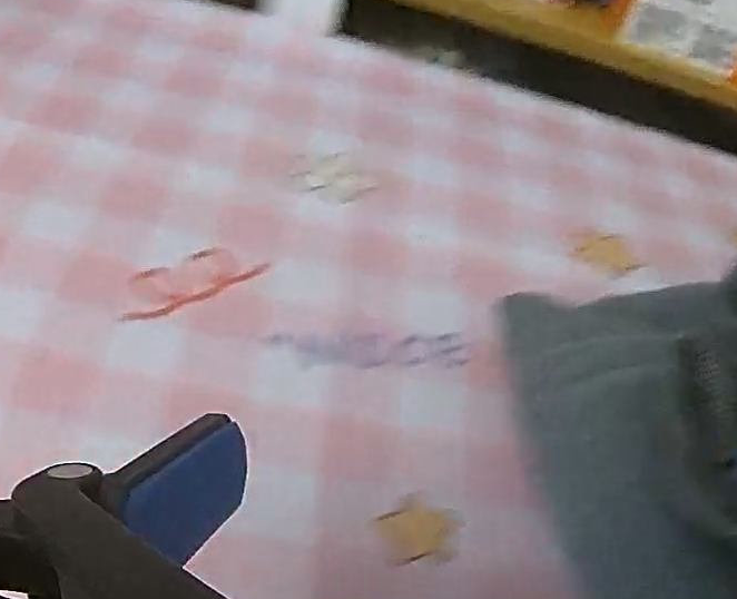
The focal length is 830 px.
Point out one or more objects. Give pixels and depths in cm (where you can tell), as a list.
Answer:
- grey knit garment (619, 399)
- pink checked tablecloth (62, 209): 32.4 cm

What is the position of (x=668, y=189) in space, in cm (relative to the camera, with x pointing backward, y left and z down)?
(-46.6, -17.6, -6.4)

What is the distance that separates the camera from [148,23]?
45.2 centimetres

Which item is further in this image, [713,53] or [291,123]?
[713,53]

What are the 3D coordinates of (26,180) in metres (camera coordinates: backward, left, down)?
(-0.329, 0.146, -0.046)

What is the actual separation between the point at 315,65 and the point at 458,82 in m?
0.091

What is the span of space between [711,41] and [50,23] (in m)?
0.422

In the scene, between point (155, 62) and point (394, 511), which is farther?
point (155, 62)

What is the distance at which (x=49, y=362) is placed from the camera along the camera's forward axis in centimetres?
26.8

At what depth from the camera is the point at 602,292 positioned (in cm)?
37.4

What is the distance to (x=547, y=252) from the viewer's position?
15.19 inches

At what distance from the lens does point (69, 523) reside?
87mm

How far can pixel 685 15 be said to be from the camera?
49.9 centimetres

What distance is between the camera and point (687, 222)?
1.455 ft

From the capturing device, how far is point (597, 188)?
17.43 inches

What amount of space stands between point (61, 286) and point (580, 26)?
381 mm

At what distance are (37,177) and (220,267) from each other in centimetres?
9.2

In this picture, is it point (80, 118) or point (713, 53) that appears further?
point (713, 53)
